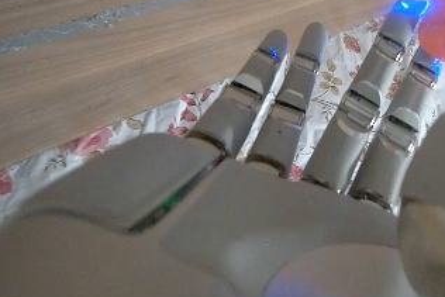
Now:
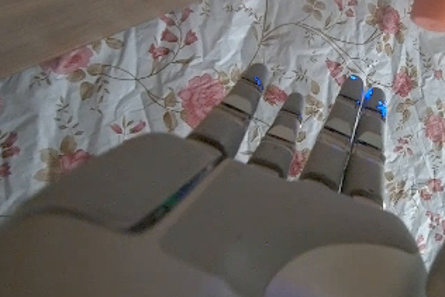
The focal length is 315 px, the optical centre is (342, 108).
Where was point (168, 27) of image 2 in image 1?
[188, 107]
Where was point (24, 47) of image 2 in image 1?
[46, 127]
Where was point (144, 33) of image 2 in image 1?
[164, 113]
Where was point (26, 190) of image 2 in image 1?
hidden
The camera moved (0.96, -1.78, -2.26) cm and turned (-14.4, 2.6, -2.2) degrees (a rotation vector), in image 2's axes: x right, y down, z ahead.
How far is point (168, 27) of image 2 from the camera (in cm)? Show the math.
In image 1: (188, 107)
Lens distortion: small, but non-square pixels can throw off triangulation
Depth by eye ≈ 51.1 cm
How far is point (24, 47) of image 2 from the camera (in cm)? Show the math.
In image 1: (46, 127)
Lens distortion: small, but non-square pixels can throw off triangulation
Depth by eye ≈ 37.2 cm
